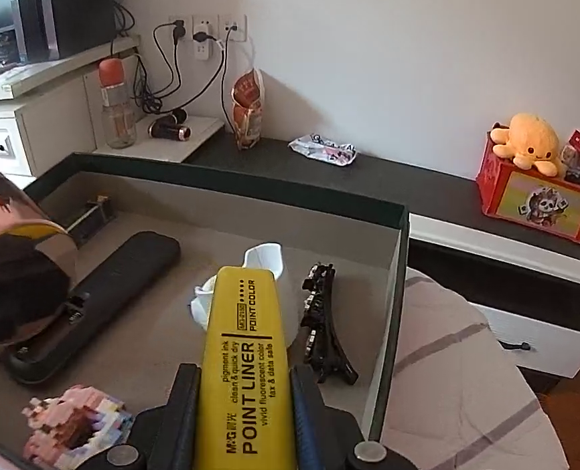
The camera is separated from the spot at column 407, row 297 by 27.8 centimeters.
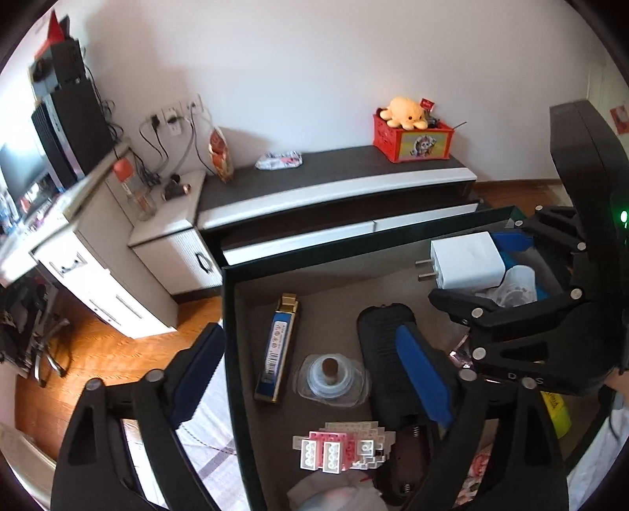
The camera is separated from the spot at column 194, row 276 by 93.6 centimeters.
